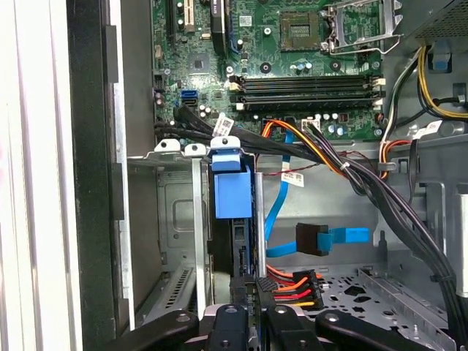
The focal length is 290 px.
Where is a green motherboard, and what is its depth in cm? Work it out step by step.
Position in the image: (275, 36)
Edges: (153, 70), (380, 70)
Size in pixels = 380 - 153 = 227 px
Physical size ≈ 24.5 cm
Distance from the camera = focal length · physical size / size in pixels = 290 · 24.5 / 227 = 31.3 cm
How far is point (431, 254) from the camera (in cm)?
20.2
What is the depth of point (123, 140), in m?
0.162
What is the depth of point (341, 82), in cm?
30.6
